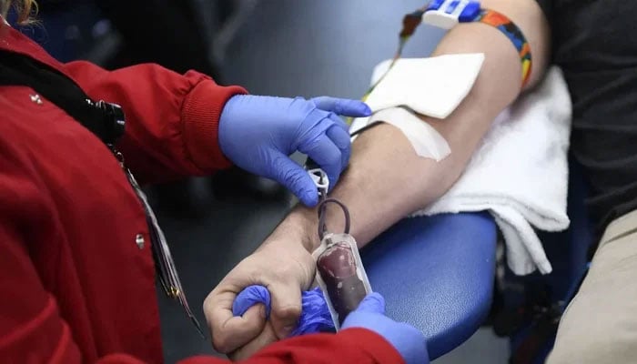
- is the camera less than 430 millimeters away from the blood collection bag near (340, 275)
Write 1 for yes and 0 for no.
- 0
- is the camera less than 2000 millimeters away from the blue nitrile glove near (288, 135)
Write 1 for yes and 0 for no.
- 1
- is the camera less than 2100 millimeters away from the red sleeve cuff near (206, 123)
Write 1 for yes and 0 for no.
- 1
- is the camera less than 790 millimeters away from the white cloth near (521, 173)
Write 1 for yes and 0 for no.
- 0
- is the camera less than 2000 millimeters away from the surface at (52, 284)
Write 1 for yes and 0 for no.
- 1
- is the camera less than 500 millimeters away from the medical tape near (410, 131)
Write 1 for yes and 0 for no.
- 0
